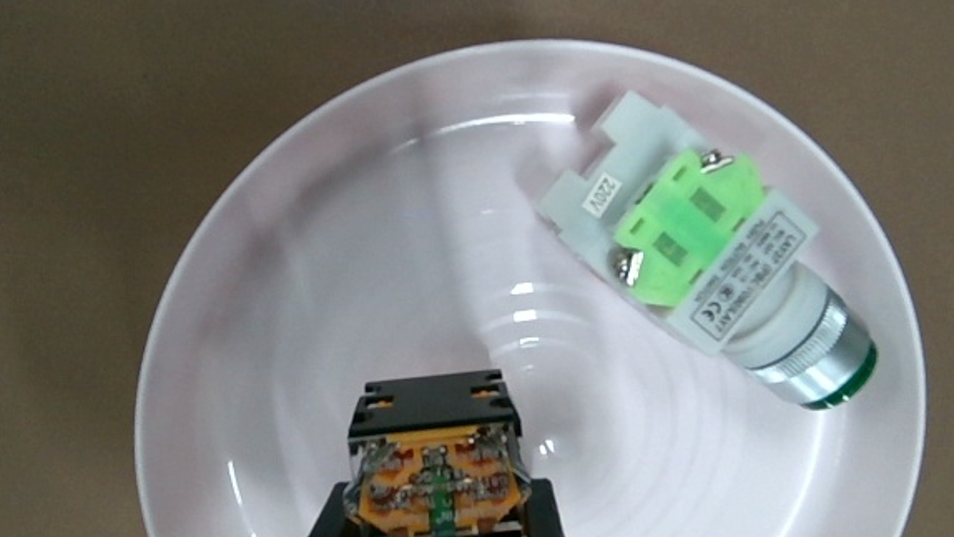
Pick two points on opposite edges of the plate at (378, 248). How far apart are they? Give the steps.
Real size ≈ 17.3 cm
Edge pixels: (163, 297), (923, 364)
Size in the image = √((923 − 163)² + (364 − 297)²) = 763 px
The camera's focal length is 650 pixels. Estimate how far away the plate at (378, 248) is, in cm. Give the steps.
Depth = focal length × real size / size in the image = 650 × 17.3 / 763 = 14.7 cm
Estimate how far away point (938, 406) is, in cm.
17.6
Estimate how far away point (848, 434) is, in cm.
16.5
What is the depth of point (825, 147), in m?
0.16
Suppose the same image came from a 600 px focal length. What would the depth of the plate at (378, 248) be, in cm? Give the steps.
Depth = focal length × real size / size in the image = 600 × 17.3 / 763 = 13.6 cm
